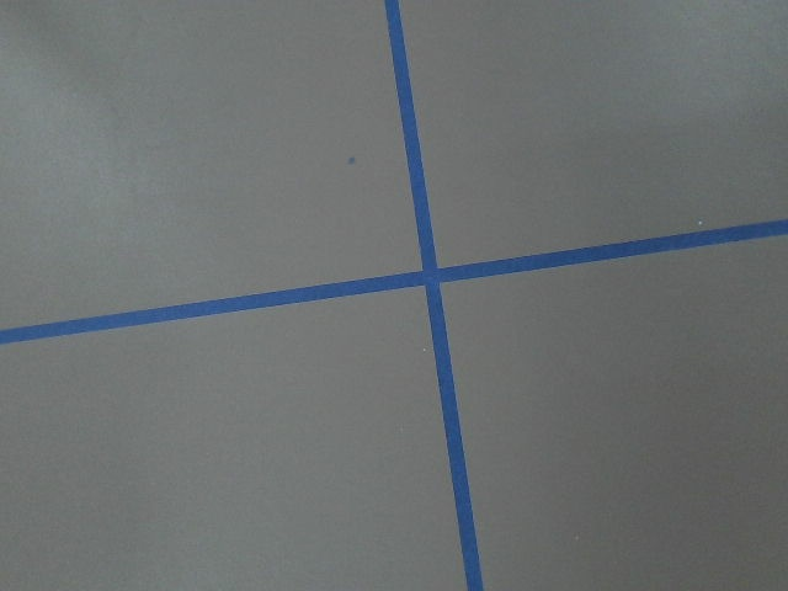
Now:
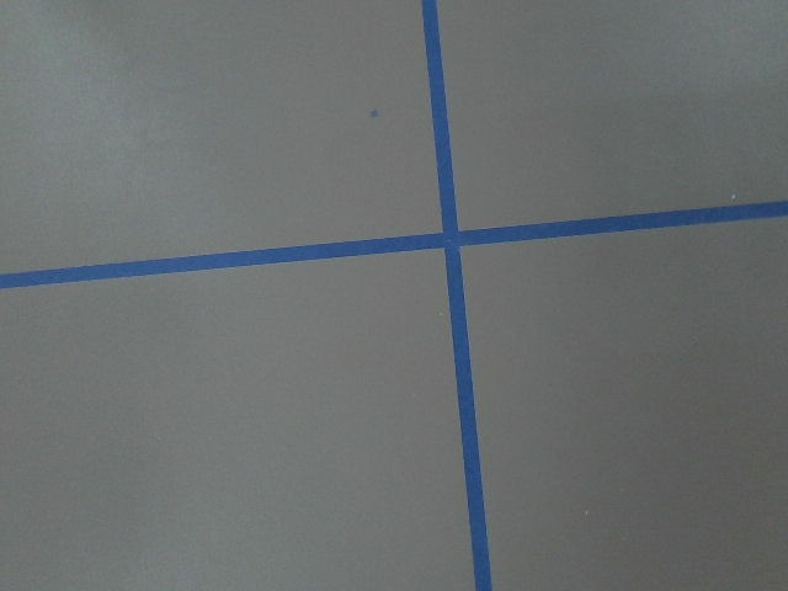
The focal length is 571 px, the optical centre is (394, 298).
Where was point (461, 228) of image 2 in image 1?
[440, 265]
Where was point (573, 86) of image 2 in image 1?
[539, 126]
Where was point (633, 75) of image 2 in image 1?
[596, 112]
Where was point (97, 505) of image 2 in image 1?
[96, 554]
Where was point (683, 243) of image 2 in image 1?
[655, 269]
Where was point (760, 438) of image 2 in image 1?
[742, 457]
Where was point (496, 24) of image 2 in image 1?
[464, 70]
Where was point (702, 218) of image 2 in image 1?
[671, 245]
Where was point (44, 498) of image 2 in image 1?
[44, 550]
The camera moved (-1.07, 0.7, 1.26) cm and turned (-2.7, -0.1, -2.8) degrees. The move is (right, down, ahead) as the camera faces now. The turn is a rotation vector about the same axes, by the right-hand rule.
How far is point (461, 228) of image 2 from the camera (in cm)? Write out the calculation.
Match in image 1: (440, 265)
Lens distortion: small
Without the rotation = (440, 265) rotated by (2.7, 0.1, 2.8) degrees = (443, 240)
Parallax in x = 443 - 461 = -18 px
Pixels from centre = 443 - 394 = 49 px
Depth = (focal length * move right - pixels from centre * move ahead) / parallax = (571 * (-1.07) - 49 * 1.26) / (-18) = (-610.97 - 61.74) / (-18) = -672.71 / (-18) = 37.4 cm
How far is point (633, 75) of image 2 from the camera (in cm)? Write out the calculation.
Match in image 1: (596, 112)
Lens distortion: small
Without the rotation = (596, 112) rotated by (2.7, 0.1, 2.8) degrees = (610, 92)
Parallax in x = 610 - 633 = -23 px
Pixels from centre = 610 - 394 = 216 px
Depth = (focal length * move right - pixels from centre * move ahead) / parallax = (571 * (-1.07) - 216 * 1.26) / (-23) = (-610.97 - 272.16) / (-23) = -883.13 / (-23) = 38.4 cm
